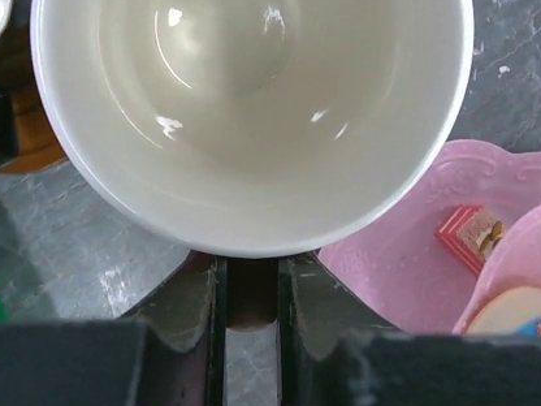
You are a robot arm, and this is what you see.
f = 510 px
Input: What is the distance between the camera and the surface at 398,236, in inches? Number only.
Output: 13.3
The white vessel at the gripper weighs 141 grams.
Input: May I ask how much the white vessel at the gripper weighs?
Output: 141 grams
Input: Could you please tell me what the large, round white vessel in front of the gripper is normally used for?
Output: Holding food or drink
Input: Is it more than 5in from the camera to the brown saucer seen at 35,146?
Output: yes
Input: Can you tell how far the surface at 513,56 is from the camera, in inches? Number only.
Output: 14.2
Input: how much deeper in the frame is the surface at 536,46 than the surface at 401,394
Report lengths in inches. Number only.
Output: 13.1
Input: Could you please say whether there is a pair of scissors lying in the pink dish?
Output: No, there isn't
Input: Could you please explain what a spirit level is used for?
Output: A spirit level is used to check whether a surface is perfectly horizontal or vertical.
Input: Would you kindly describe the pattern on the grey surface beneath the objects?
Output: It has a marble-like pattern with lighter streaks and veins.
